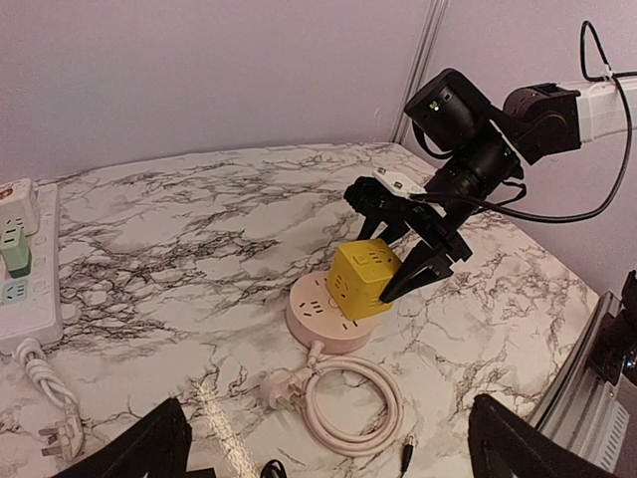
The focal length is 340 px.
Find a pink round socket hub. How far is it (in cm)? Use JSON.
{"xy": [315, 318], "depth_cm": 34.3}
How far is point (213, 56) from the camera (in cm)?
54.6
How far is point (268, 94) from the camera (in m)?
0.667
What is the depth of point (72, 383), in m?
0.237
